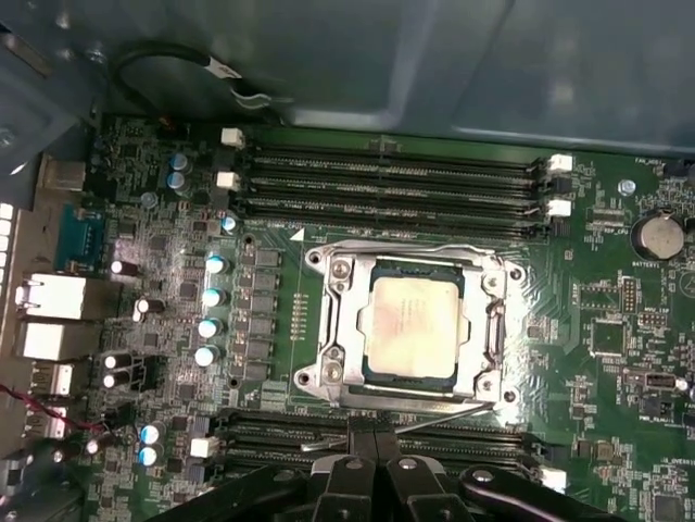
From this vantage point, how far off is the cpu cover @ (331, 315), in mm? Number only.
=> 195
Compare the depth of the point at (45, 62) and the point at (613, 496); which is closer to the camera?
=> point at (45, 62)
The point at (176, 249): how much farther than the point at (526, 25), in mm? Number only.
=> 76
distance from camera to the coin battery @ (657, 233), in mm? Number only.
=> 198
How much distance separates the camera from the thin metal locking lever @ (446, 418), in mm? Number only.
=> 193
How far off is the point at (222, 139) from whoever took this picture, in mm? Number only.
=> 190
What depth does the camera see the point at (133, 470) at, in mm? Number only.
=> 193
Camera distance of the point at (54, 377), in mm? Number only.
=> 182
